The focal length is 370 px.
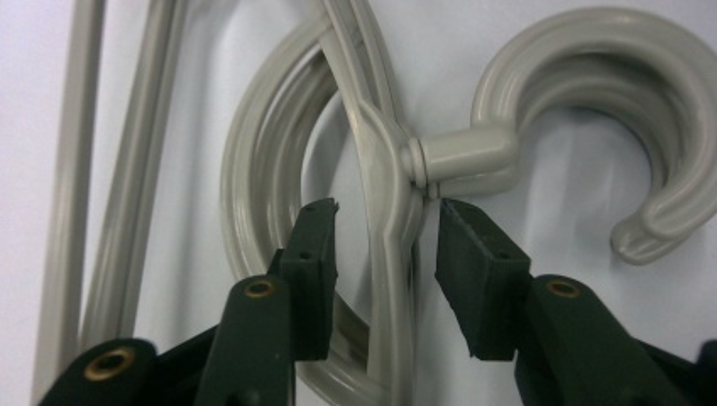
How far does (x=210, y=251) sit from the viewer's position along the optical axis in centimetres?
14.7

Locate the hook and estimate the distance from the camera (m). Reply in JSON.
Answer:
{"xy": [609, 102], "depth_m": 0.120}

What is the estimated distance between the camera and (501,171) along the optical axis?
0.294ft

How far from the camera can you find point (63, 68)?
0.20 m

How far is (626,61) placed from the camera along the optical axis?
0.341 ft

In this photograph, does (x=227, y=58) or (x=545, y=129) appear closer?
(x=545, y=129)

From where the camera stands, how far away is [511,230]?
0.418 feet

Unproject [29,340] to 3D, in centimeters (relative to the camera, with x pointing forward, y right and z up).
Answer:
(14.5, -13.1, -5.5)

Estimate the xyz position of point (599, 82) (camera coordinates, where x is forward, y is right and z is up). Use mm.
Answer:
(113, 75, 38)

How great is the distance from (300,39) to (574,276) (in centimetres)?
11.3

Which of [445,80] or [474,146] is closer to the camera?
[474,146]

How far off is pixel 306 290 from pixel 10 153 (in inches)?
8.10

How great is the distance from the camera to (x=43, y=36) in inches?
8.26

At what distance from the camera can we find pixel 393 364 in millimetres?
79

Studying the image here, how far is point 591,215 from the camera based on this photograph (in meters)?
0.12

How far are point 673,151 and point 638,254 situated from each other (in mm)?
33

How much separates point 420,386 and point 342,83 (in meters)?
0.10

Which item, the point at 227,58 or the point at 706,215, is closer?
the point at 706,215
